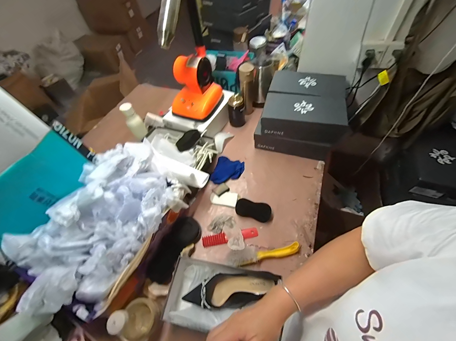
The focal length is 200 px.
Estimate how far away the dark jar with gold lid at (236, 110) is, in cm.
95.5
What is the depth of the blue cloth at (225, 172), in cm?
83.3
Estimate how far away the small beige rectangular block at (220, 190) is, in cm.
79.5
